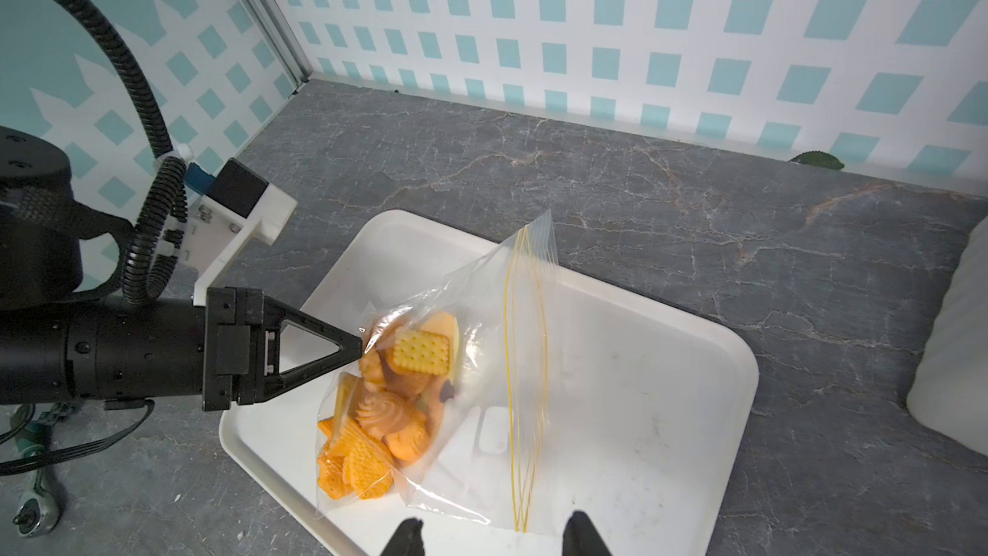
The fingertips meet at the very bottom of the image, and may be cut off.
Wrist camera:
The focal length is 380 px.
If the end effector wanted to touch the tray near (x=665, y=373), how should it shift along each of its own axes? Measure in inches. Move 5.3 inches right, 2.8 inches down and 7.4 inches forward.
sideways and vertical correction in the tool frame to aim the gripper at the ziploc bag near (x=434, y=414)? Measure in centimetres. Shift 4.5 centimetres left and 10.5 centimetres down.
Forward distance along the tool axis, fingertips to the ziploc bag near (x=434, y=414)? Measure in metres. Around 0.185 metres to go.
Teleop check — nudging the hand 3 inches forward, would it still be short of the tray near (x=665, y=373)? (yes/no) yes
